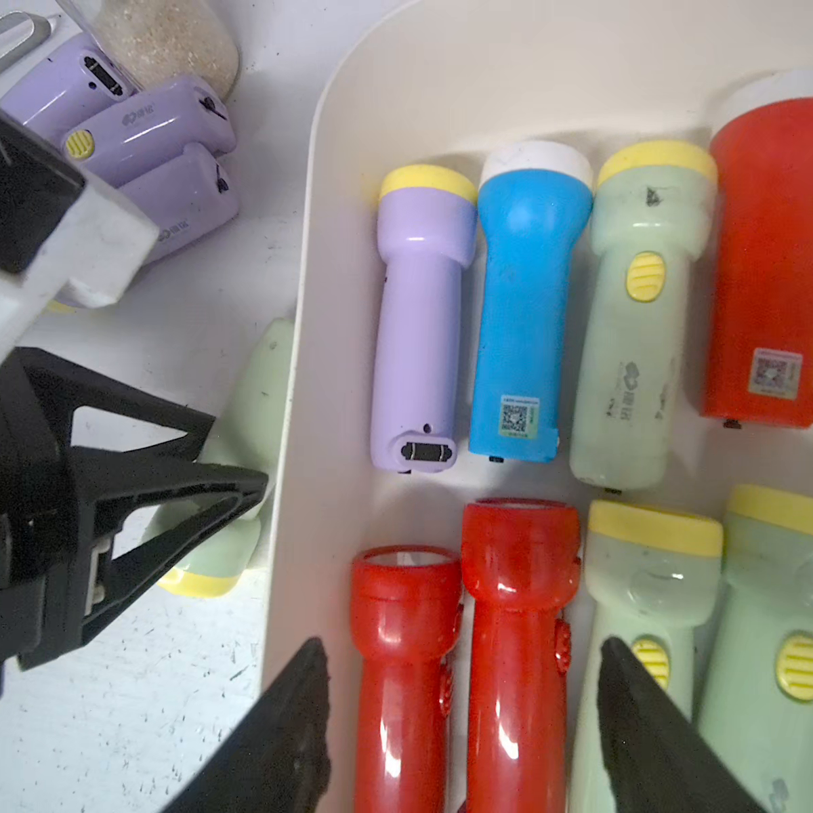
Width of the lilac flashlight located at (429,196) please. Measure in mm.
34 mm
